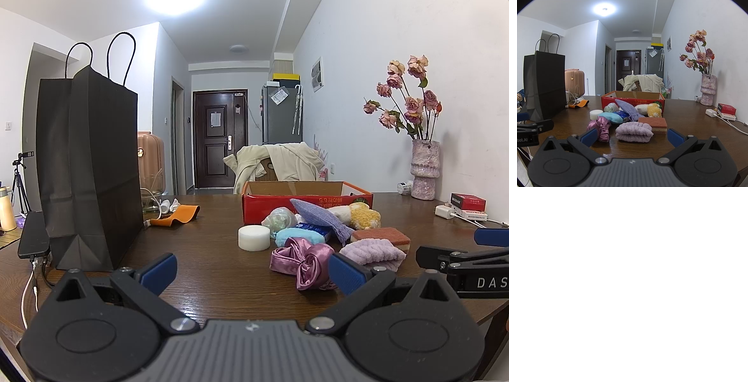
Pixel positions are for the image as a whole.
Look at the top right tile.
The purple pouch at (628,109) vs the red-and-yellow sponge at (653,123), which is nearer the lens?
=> The red-and-yellow sponge.
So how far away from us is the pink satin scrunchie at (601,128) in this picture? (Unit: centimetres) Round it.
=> 29 cm.
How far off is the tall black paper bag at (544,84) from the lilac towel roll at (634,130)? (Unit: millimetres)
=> 442 mm.
